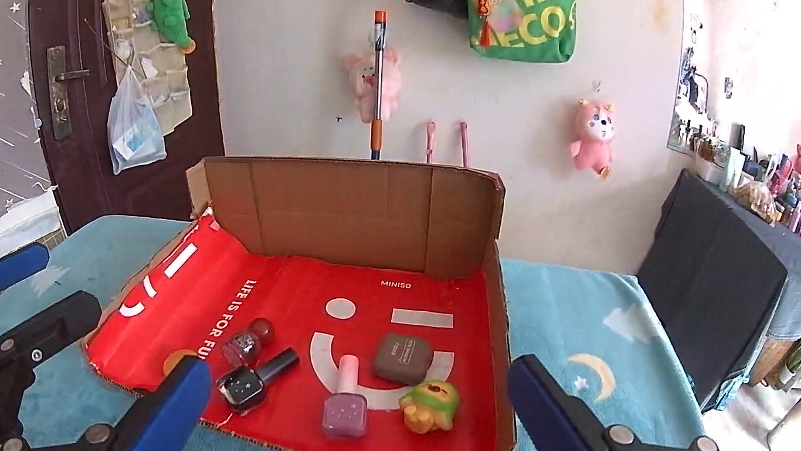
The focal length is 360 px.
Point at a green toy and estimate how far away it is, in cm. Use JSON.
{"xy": [431, 406], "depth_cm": 24.3}
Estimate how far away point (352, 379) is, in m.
0.29
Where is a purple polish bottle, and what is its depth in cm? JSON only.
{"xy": [346, 406], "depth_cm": 26.0}
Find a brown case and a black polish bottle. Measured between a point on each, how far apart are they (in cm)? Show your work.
Brown case: at (404, 356), depth ≈ 30.4 cm
Black polish bottle: at (255, 379), depth ≈ 27.7 cm
Gap across the image ≈ 12.7 cm
Depth gap = 30.4 - 27.7 = 2.7 cm
Straight-line distance = sqrt(gap across the image^2 + depth gap^2) = sqrt(12.7^2 + 2.7^2) = 13.0 cm
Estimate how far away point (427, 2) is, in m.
0.83
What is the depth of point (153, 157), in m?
0.95
